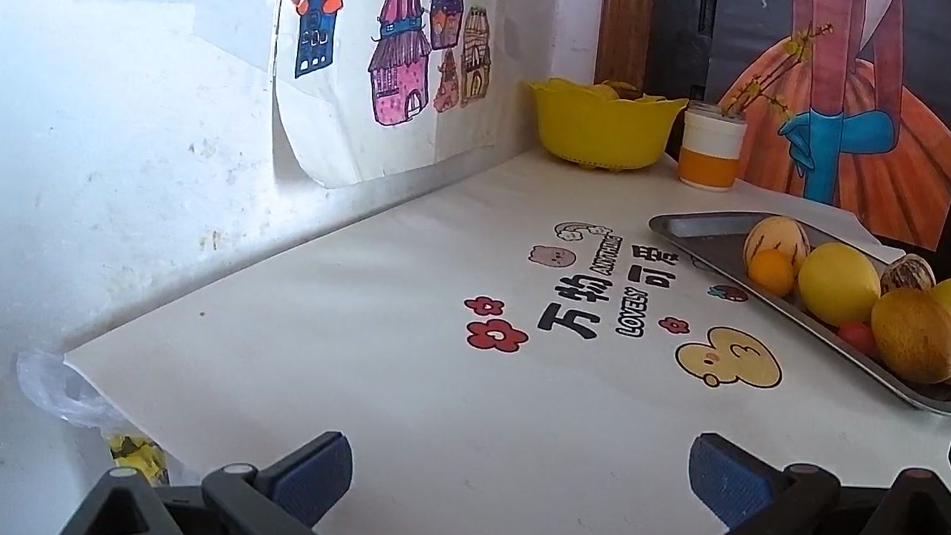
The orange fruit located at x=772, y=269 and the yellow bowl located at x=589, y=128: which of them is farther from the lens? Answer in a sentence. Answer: It's the yellow bowl.
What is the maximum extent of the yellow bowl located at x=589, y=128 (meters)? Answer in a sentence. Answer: It comes to about 0.164 metres.
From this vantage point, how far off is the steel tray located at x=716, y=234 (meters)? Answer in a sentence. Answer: The camera is 0.459 metres from the steel tray located at x=716, y=234.
